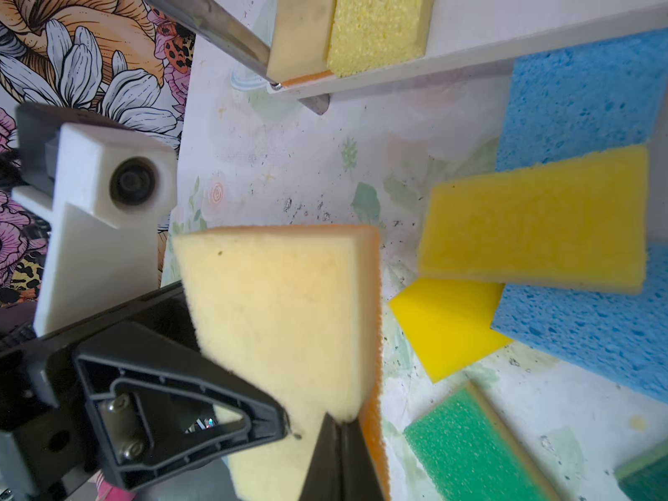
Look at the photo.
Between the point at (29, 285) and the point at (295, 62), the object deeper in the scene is the point at (29, 285).
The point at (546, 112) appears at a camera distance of 18.0cm.
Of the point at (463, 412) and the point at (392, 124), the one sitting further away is the point at (392, 124).
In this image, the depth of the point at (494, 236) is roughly 17.5cm.
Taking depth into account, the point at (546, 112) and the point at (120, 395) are 26.5cm apart.
